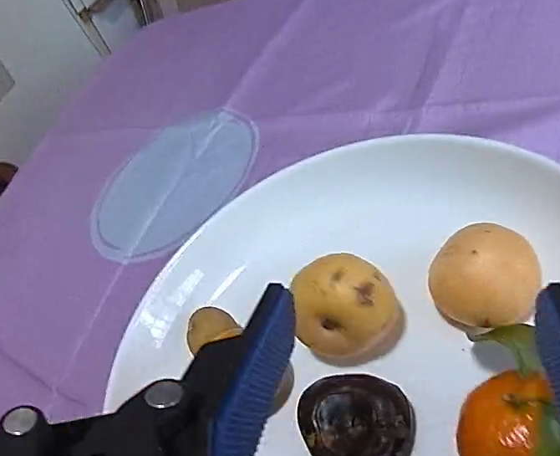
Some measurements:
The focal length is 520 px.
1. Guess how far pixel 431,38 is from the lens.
Approximately 0.368 m
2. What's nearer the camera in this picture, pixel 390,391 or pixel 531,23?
Pixel 390,391
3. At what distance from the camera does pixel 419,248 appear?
Approximately 0.242 m
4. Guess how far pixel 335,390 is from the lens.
Approximately 0.194 m
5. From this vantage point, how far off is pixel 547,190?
Approximately 0.199 m
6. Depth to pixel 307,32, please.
Approximately 0.463 m
